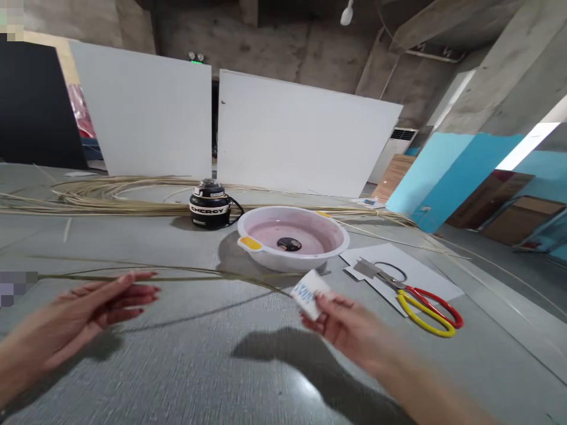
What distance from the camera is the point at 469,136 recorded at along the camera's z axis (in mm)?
1941

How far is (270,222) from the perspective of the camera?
0.61 meters

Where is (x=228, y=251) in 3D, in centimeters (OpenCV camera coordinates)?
(-14.6, 13.5, 49.0)

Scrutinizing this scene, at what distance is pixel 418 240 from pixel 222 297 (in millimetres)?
731

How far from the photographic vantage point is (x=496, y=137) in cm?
192.6

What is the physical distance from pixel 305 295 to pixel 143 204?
617 millimetres

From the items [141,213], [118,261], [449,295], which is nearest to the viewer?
[118,261]

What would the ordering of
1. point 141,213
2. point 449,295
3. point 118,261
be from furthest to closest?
1. point 141,213
2. point 449,295
3. point 118,261

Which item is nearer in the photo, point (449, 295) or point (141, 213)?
point (449, 295)

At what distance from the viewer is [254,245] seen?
0.38 metres

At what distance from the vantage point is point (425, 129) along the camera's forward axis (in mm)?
5889

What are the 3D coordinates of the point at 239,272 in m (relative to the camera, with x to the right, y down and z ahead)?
(-0.101, 0.177, 0.418)

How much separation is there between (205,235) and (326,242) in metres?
0.36

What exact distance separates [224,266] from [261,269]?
87mm

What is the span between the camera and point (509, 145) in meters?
2.02

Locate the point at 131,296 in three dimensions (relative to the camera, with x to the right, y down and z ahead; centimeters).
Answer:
(-18.5, 13.4, 22.3)

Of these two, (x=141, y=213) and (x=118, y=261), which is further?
(x=141, y=213)

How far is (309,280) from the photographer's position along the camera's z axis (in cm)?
24.5

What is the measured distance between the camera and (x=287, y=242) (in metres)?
0.53

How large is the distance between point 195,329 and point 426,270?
0.61 metres

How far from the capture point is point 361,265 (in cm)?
50.2

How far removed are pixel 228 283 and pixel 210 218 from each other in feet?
0.81
